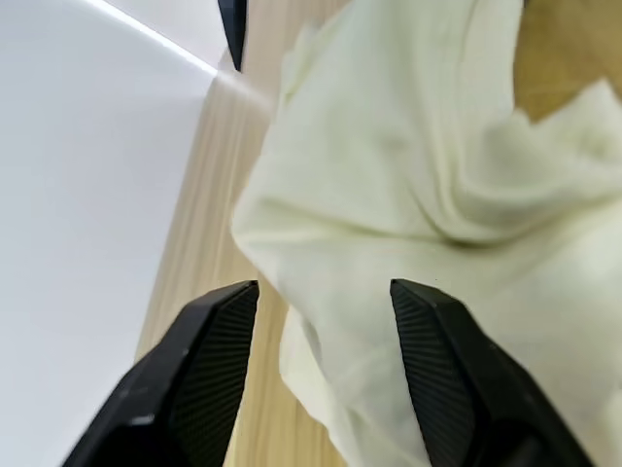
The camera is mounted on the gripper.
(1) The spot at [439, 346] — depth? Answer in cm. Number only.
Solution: 6.5
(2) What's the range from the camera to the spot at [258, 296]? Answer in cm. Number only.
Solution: 9.9
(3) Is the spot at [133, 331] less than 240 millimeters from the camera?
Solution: no
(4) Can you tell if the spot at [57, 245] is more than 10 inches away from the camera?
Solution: yes
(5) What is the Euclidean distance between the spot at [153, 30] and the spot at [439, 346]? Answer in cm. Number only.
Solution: 103.8
